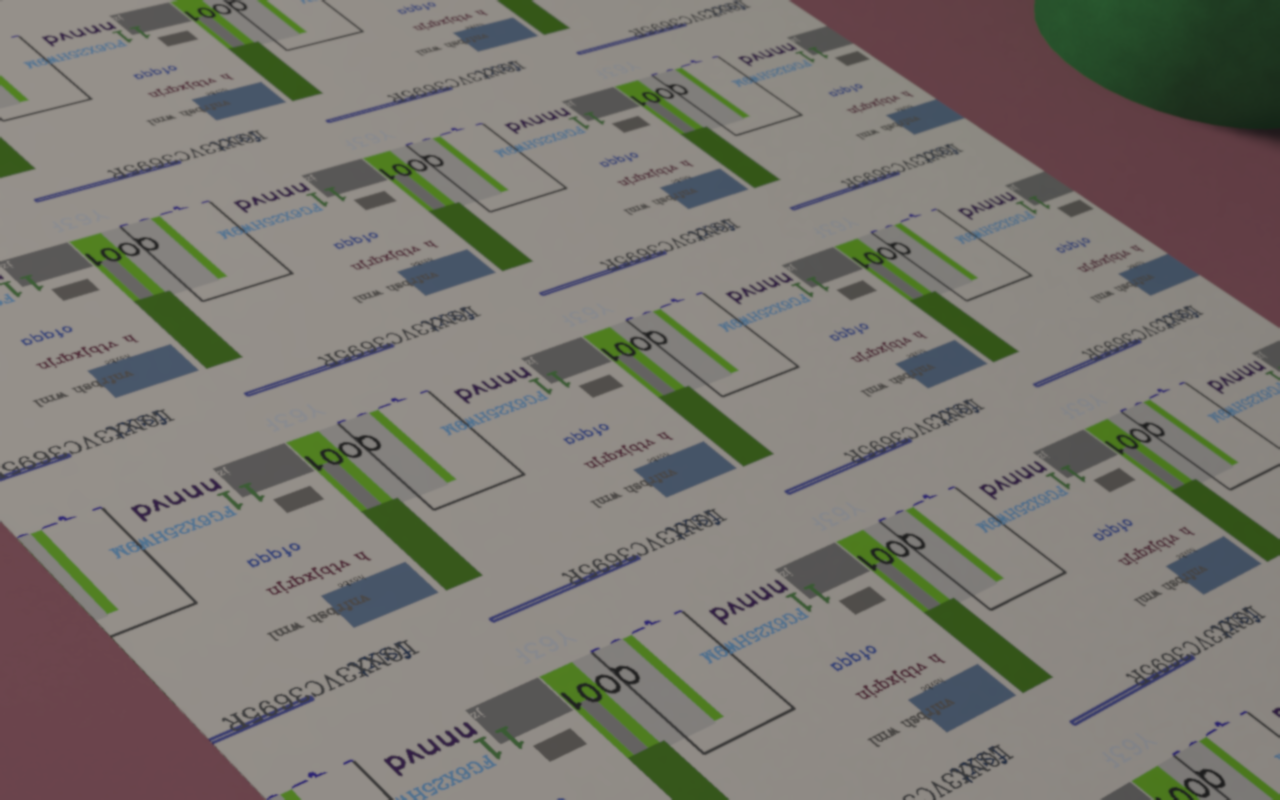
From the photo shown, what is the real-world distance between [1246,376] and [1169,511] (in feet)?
0.146

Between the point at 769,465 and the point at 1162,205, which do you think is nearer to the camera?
the point at 769,465

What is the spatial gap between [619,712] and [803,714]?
0.025m

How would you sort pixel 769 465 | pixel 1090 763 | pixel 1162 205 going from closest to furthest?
pixel 1090 763 → pixel 769 465 → pixel 1162 205

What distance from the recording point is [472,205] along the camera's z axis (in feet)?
1.466

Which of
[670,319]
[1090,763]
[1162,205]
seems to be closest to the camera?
[1090,763]

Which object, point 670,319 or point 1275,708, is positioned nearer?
point 1275,708

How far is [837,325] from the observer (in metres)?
0.438

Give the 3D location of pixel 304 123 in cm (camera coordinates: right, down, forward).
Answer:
(-5.6, -4.6, 45.8)

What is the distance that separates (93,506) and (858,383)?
123 mm

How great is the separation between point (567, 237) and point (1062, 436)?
0.086 m

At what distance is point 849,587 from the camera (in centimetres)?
38.5

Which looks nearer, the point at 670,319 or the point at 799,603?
the point at 799,603

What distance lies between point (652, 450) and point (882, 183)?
0.096m

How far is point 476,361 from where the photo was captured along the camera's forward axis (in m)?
0.412

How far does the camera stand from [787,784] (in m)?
0.350

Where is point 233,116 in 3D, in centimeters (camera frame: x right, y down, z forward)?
(-6.7, -4.7, 45.5)

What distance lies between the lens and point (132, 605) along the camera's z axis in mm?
354

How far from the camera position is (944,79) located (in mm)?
513

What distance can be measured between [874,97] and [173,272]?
146mm

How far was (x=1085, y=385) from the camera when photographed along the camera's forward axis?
437 millimetres

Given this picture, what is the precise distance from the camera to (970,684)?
1.222 feet

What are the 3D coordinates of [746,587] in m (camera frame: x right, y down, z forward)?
(0.015, 0.026, 0.380)
